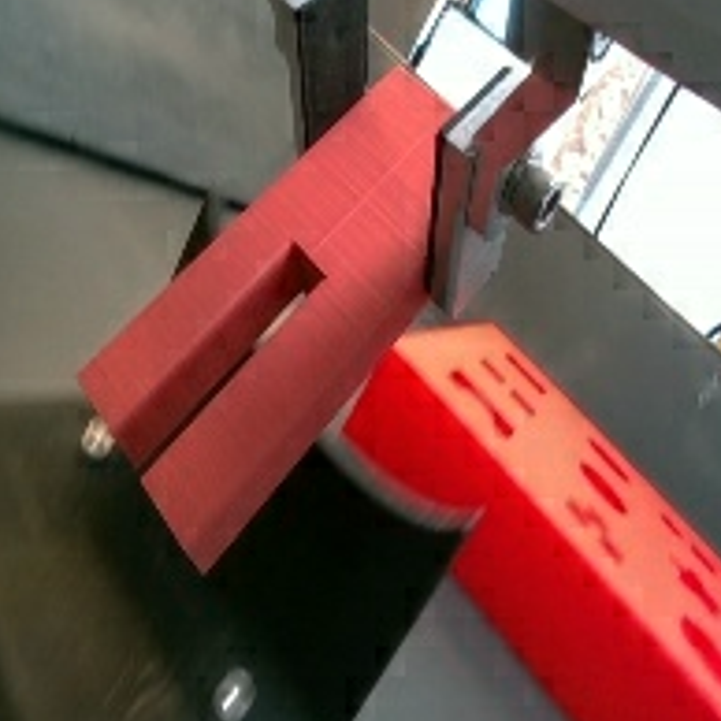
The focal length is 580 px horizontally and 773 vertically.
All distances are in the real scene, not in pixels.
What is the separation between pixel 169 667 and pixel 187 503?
0.065 meters

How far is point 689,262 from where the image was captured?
1669mm

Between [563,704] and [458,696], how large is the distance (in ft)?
0.225

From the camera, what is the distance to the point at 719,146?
1657 millimetres

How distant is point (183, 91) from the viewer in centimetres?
41.0

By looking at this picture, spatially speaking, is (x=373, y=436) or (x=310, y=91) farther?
(x=373, y=436)

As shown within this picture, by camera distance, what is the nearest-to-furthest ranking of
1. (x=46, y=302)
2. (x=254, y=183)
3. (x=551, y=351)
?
(x=46, y=302) → (x=254, y=183) → (x=551, y=351)

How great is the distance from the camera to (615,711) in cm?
26.2

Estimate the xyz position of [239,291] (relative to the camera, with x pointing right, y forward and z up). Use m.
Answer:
(-0.026, 0.125, 0.011)

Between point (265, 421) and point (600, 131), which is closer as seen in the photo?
point (265, 421)

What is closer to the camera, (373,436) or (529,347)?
(373,436)

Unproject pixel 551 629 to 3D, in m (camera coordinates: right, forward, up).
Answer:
(0.089, 0.272, -0.093)

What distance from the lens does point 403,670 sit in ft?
0.737

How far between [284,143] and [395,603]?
0.407 m

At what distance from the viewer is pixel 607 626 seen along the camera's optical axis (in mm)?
260

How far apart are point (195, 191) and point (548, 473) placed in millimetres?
278

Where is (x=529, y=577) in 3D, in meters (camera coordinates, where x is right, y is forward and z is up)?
(0.079, 0.275, -0.076)

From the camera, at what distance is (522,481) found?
0.278 meters

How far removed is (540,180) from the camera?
107 mm

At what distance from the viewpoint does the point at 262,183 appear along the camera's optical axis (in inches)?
18.79

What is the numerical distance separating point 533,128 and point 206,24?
39.7 cm

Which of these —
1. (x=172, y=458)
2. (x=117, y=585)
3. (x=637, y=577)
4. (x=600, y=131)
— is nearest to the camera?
(x=172, y=458)

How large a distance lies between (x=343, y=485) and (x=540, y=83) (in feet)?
0.321
